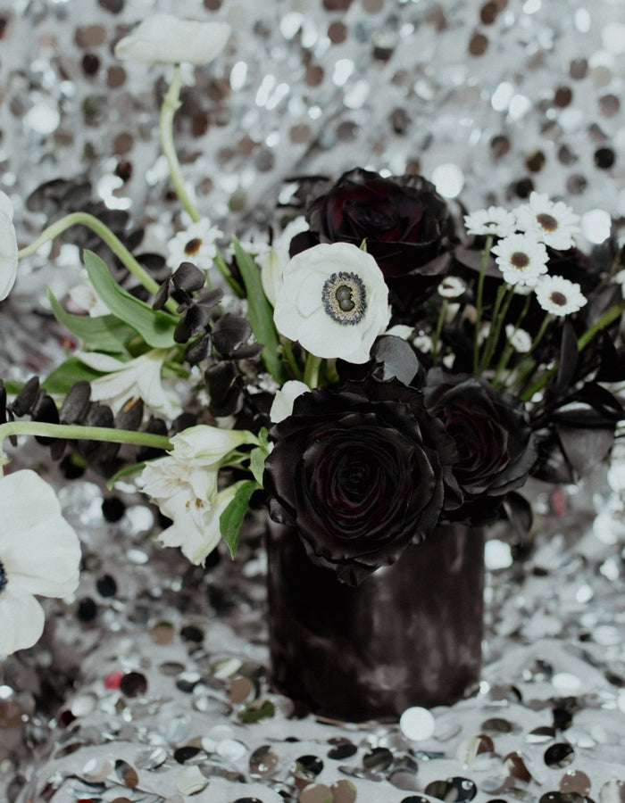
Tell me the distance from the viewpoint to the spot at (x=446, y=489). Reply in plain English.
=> That's 66cm.
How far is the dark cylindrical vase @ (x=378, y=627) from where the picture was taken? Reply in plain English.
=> I'd say 75cm.
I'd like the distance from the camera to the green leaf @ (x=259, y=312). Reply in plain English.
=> I'd say 72cm.
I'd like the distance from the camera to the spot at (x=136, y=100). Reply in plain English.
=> Roughly 98cm.
